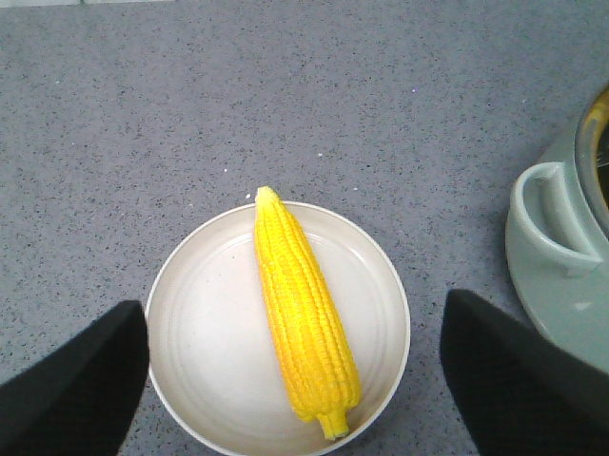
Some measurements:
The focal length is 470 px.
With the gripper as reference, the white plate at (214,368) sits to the left.
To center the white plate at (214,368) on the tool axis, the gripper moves 0.056m to the left and 0.166m down.
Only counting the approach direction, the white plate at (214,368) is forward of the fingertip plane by 0.182m.
